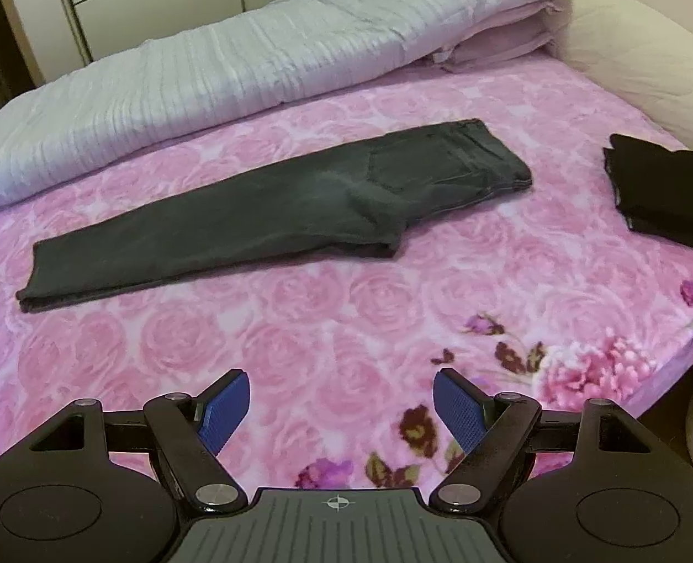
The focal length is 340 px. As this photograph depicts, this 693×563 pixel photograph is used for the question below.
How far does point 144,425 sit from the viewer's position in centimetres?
7.7

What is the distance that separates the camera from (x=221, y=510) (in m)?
0.05

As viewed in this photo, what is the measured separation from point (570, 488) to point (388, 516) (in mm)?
38

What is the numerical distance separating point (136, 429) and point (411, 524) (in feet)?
0.24

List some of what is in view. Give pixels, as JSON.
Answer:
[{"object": "dark grey trousers", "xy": [277, 210]}]

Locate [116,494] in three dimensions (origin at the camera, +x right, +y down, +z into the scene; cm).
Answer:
(-4.4, 4.2, 4.8)

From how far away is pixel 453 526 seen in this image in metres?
0.05

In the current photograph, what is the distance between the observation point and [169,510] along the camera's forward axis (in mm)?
49

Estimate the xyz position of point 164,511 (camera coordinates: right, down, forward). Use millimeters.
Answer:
(-33, 43, 48)

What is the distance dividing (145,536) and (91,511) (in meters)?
0.01

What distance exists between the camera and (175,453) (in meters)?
0.07

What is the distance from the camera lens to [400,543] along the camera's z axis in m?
0.05

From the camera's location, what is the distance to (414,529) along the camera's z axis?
5.0 centimetres

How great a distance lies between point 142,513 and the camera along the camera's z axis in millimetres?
45
